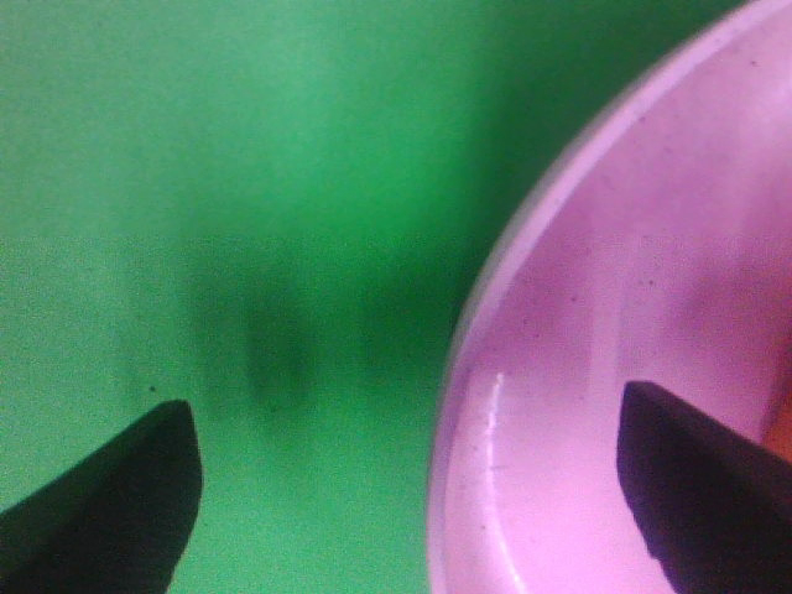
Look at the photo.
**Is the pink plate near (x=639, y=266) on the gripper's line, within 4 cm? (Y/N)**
N

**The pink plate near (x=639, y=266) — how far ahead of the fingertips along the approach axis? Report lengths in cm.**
1.7 cm

